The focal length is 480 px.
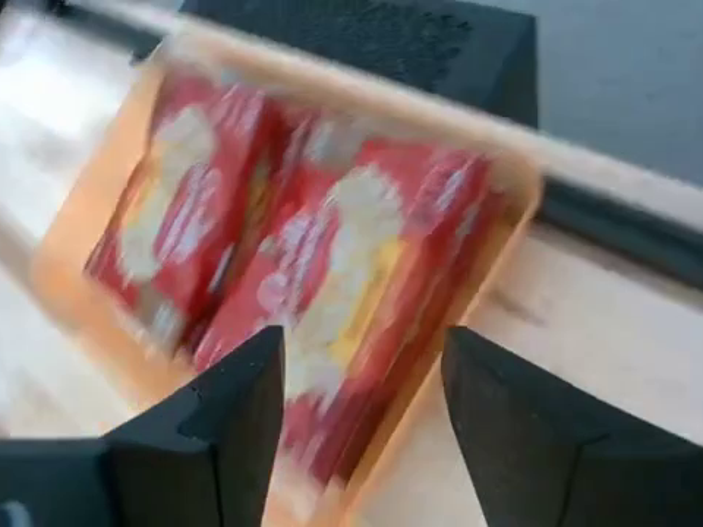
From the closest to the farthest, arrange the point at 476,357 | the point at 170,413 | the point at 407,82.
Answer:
the point at 170,413 < the point at 476,357 < the point at 407,82

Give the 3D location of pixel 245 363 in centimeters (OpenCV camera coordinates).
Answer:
(-1.9, 1.8, 8.3)

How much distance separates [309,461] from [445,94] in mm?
505

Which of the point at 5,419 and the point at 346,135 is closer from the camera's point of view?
the point at 346,135

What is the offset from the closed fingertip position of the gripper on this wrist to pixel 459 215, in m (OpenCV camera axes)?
(0.043, -0.040, 0.101)

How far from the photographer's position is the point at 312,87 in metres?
0.264

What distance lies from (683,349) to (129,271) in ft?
0.954

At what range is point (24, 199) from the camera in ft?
1.400

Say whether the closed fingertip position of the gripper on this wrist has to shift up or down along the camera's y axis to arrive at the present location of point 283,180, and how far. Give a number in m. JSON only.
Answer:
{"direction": "up", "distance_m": 0.065}

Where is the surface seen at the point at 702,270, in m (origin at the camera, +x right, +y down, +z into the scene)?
(0.156, 0.003, 0.221)

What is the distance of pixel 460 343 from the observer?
9.6 cm

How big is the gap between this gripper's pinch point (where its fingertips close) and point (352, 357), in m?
0.105

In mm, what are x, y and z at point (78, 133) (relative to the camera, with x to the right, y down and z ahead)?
(-255, -121, 424)

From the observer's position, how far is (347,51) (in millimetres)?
667

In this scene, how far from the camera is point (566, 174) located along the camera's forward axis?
0.832 ft

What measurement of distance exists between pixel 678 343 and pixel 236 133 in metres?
0.240

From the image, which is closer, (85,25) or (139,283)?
(139,283)

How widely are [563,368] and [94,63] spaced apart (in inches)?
19.06

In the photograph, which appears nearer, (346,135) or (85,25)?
(346,135)

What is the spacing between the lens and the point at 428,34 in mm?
629

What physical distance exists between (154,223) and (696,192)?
0.931ft

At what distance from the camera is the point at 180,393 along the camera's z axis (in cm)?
7.1

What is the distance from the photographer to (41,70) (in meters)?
0.480

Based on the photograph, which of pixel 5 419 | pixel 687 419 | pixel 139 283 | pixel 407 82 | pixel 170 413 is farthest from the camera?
pixel 407 82

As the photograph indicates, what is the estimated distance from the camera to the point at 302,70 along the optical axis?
1.027 ft

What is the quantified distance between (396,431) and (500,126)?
177mm

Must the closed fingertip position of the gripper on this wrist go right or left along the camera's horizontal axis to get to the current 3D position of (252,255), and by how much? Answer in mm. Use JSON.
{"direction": "left", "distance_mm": 57}
